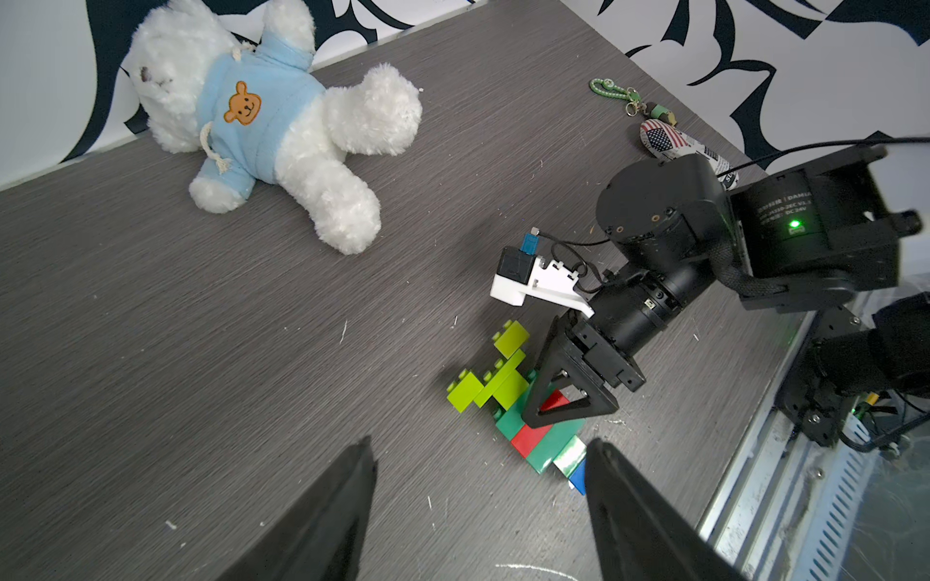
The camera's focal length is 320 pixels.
Query: Is the gap between the fingertips and the green brick @ column 557, row 432 smaller than 10 centimetres? Return a boolean.
Result: false
Query: Is the gap between the fingertips and the red block @ column 528, row 436 smaller than 10 centimetres? Return a boolean.
Result: false
